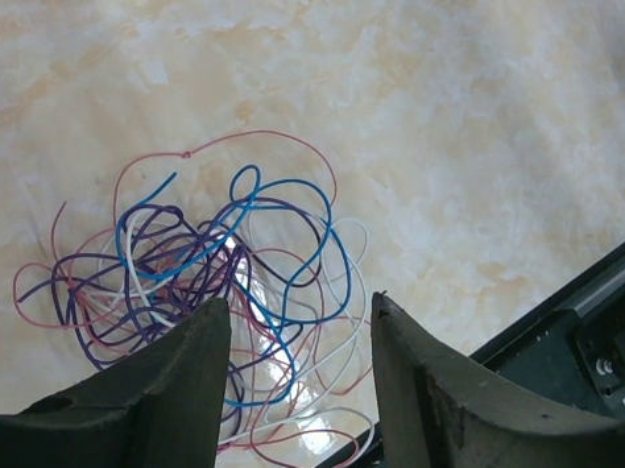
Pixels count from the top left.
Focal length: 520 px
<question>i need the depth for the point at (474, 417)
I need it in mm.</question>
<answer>About 65mm from the camera.</answer>
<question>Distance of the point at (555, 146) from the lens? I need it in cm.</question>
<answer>44.0cm from the camera.</answer>
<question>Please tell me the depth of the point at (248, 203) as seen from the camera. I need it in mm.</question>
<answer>Estimated at 297mm.</answer>
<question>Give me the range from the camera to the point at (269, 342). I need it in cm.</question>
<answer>29.5cm or so.</answer>
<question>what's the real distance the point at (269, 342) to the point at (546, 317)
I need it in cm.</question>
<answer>The distance is about 23.2cm.</answer>
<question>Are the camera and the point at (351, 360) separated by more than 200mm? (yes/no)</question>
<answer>Yes.</answer>
